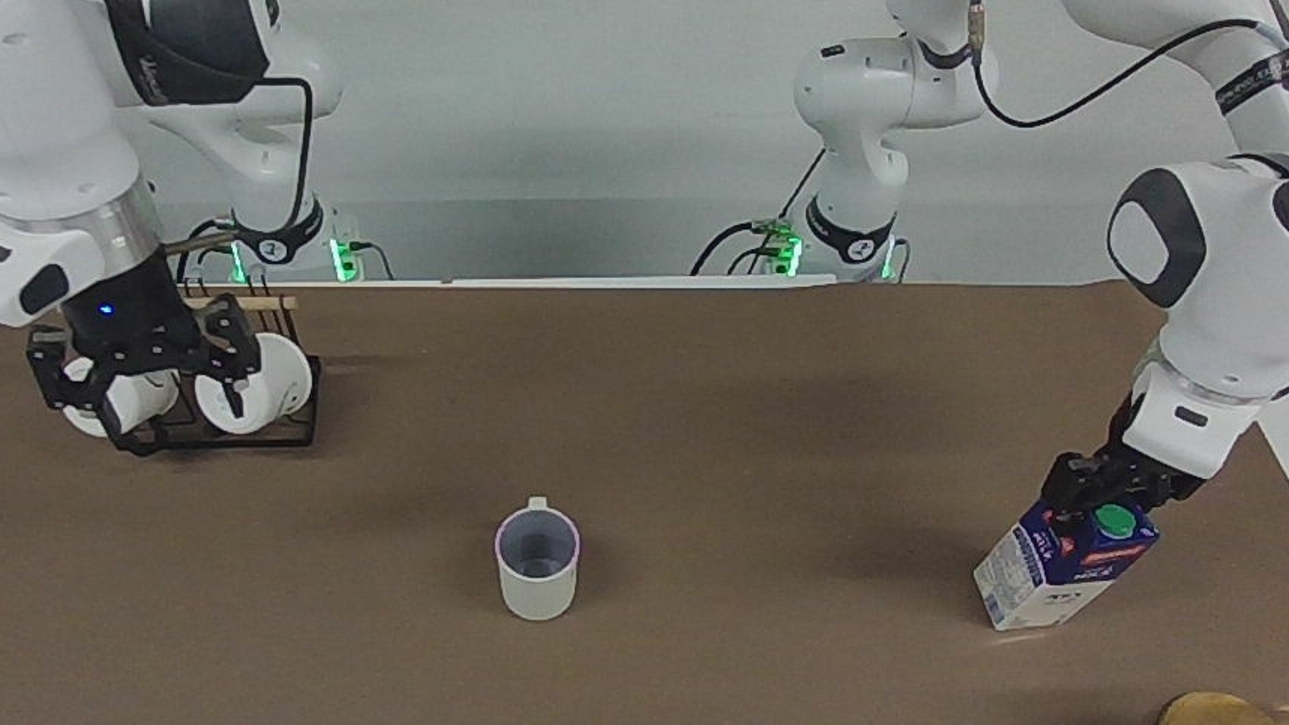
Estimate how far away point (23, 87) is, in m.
0.48
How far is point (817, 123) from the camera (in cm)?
114.9
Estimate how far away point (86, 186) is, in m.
0.53
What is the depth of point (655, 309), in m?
1.23
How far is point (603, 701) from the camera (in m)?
0.91
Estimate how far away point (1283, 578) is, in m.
1.01
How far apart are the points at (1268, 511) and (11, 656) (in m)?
1.38
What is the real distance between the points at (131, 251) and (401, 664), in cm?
49.9
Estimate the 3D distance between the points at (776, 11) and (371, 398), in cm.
103.1
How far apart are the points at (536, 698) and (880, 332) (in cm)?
66.2
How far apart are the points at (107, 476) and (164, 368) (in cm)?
45.8
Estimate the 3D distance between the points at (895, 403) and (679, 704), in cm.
48.4
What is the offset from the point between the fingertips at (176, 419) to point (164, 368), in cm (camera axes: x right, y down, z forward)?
1.4, -3.4, -5.3
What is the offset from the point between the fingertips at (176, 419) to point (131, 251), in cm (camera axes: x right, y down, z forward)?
3.7, -9.7, -15.2
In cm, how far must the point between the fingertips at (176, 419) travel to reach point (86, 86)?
28.1
